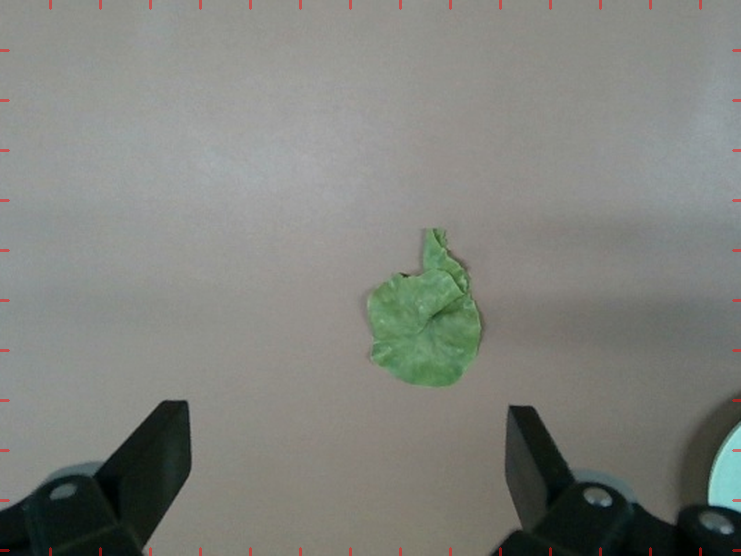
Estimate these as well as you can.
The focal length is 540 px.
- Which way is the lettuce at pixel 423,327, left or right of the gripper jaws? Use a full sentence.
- With the gripper as reference, the lettuce at pixel 423,327 sits to the right.
